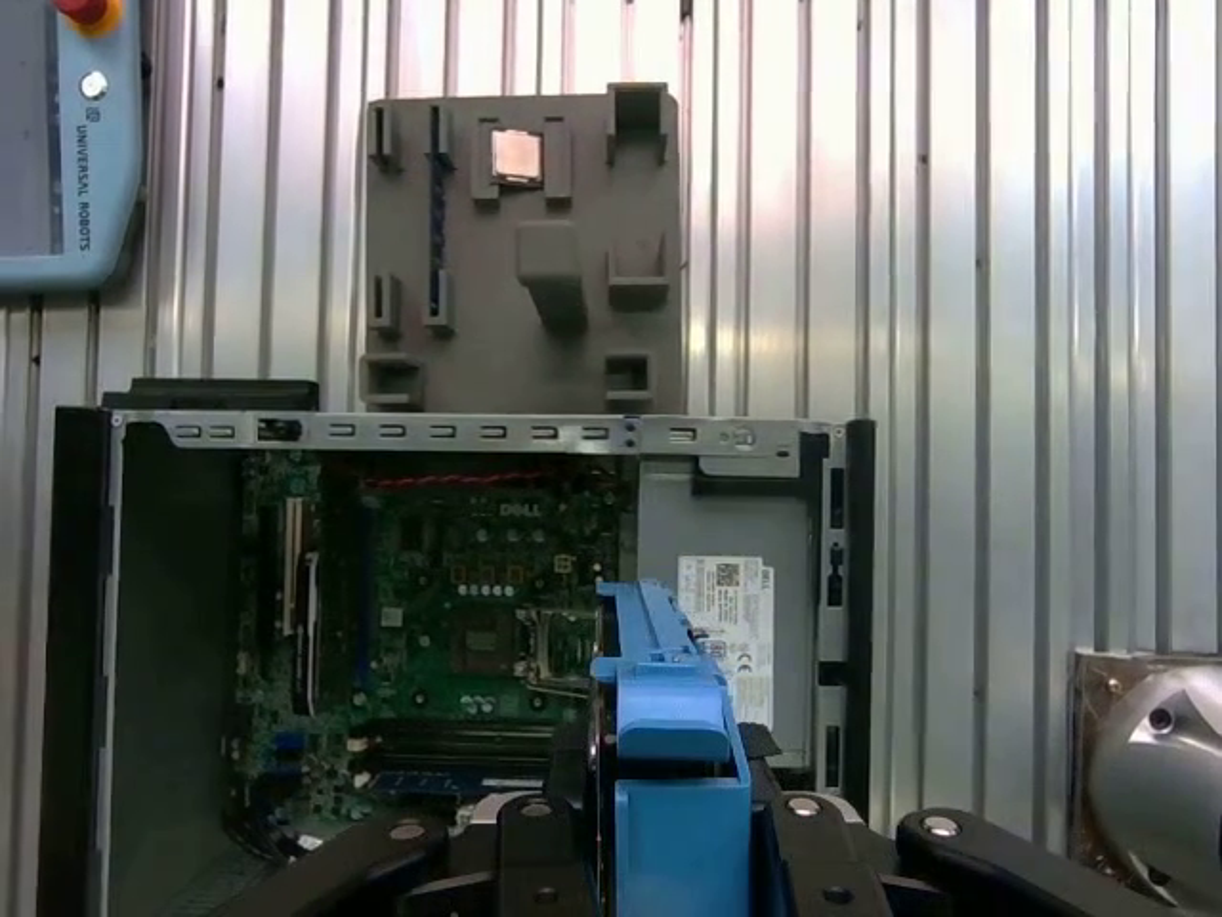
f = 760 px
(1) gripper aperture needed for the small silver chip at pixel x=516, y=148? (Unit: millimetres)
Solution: About 31 millimetres.
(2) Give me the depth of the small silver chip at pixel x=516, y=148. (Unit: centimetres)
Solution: About 49.2 centimetres.
